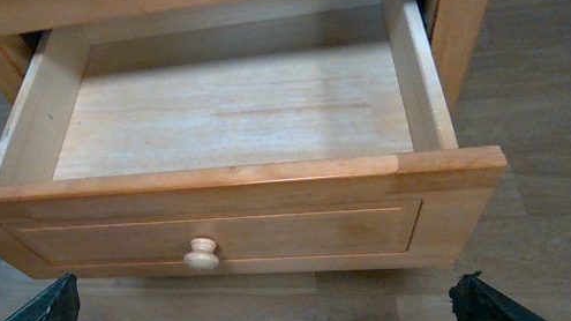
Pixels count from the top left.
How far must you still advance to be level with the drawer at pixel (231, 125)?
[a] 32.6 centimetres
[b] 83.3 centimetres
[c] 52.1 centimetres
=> [a]
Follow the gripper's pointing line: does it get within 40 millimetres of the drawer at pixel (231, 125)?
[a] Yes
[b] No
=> [b]
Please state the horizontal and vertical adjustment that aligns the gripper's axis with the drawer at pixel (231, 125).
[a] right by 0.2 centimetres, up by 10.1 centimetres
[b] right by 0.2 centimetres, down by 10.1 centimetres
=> [b]
